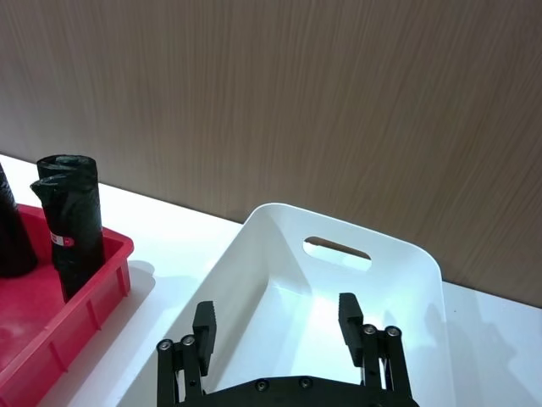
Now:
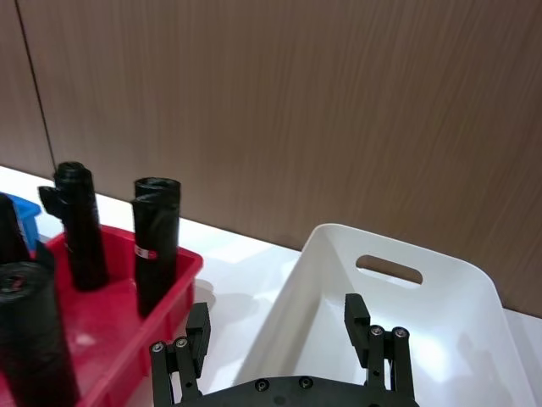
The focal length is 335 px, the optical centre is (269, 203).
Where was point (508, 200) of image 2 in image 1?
[469, 176]
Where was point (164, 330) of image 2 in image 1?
[89, 321]
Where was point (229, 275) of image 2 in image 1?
[174, 256]
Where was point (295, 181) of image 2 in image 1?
[245, 154]
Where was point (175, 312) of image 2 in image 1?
[102, 301]
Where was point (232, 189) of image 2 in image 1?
[179, 161]
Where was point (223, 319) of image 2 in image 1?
[162, 304]
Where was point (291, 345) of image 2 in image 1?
[229, 333]
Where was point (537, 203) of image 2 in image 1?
[498, 180]
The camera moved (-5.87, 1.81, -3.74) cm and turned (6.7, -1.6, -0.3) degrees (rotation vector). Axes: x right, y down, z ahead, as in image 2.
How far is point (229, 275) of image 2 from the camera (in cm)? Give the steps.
Match in image 1: (174, 256)
Lens distortion: small
Without the rotation = (174, 256) rotated by (-6.7, 1.6, 0.3) degrees = (181, 296)
Parallax in x = 181 − 229 = -48 px
Pixels from centre = 181 − 269 = -88 px
Depth = (focal length × move right − pixels from centre × move ahead) ÷ parallax = (335 × (-5.87) − (-88) × (-3.74)) ÷ (-48) = (-1966.45 − 329.12) ÷ (-48) = -2295.57 ÷ (-48) = 47.8 cm
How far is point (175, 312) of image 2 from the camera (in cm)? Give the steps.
Match in image 1: (102, 301)
Lens distortion: small
Without the rotation = (102, 301) rotated by (-6.7, 1.6, 0.3) degrees = (106, 343)
Parallax in x = 106 − 175 = -69 px
Pixels from centre = 106 − 269 = -163 px
Depth = (focal length × move right − pixels from centre × move ahead) ÷ parallax = (335 × (-5.87) − (-163) × (-3.74)) ÷ (-69) = (-1966.45 − 609.62) ÷ (-69) = -2576.07 ÷ (-69) = 37.3 cm
